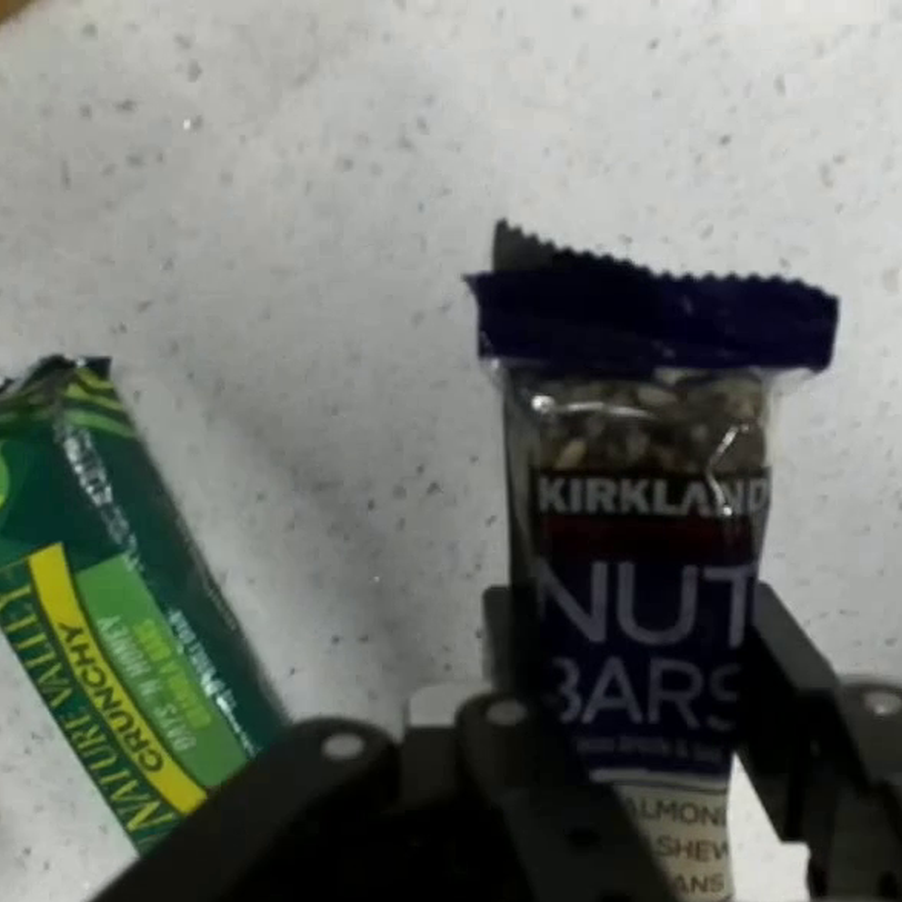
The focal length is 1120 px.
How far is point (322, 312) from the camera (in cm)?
21.7
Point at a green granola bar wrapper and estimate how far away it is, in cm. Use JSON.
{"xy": [39, 480], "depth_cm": 21.0}
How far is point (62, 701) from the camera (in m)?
0.23
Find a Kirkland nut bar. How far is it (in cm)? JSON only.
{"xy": [638, 358], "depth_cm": 13.5}
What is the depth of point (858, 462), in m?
0.22
